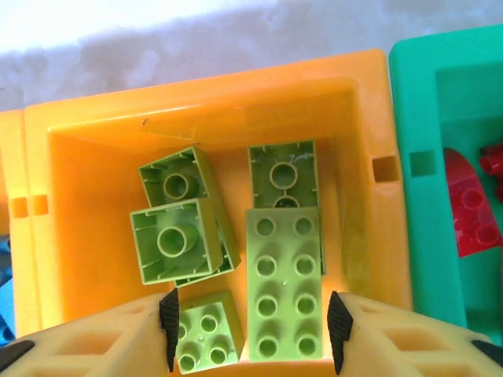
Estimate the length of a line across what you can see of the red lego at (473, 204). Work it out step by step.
Physical span ≈ 4.0 cm
Endpoints: (467, 161), (481, 250)
Span in pixels = sqrt((481 - 467)^2 + (250 - 161)^2) = 90 px
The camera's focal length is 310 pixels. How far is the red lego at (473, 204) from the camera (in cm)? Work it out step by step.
Distance = focal length * physical span / span in pixels = 310 * 4.0 / 90 = 13.8 cm
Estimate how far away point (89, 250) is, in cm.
11.9
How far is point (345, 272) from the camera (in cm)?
14.6
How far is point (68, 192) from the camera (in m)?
0.111
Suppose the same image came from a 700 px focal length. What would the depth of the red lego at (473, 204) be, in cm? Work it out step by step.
Distance = focal length * physical span / span in pixels = 700 * 4.0 / 90 = 31.1 cm
